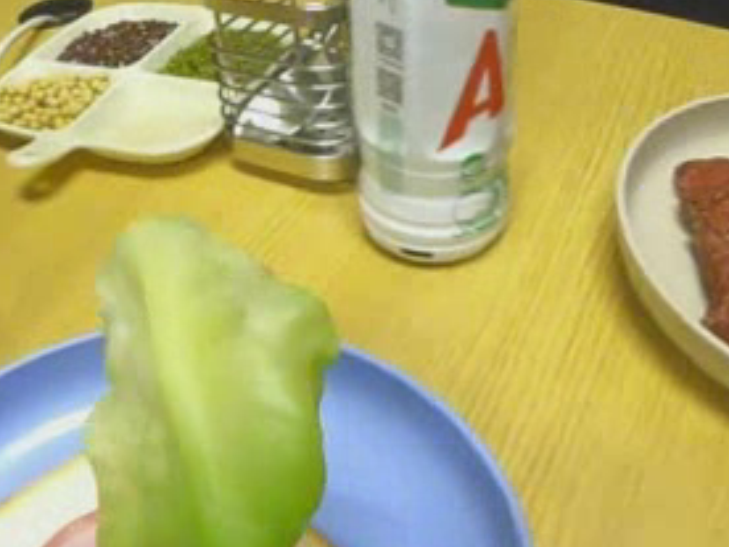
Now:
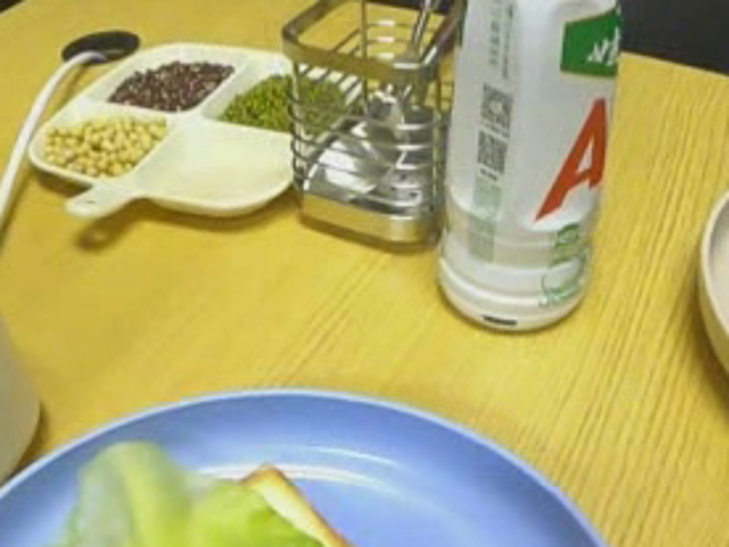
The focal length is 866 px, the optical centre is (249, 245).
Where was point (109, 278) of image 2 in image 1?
[49, 225]
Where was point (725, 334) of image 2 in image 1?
[637, 263]
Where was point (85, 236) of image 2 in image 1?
[29, 187]
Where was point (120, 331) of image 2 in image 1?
[56, 273]
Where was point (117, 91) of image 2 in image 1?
[65, 50]
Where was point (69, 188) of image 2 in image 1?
[13, 142]
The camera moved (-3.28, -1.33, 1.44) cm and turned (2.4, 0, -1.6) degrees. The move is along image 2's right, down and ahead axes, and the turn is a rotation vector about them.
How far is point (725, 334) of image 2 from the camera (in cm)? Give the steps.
Same point in image 1: (637, 263)
Lens distortion: too large to triangulate
Estimated depth ≈ 29.2 cm
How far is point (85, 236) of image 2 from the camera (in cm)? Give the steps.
Same point in image 1: (29, 187)
Lens distortion: too large to triangulate
Estimated depth ≈ 42.4 cm
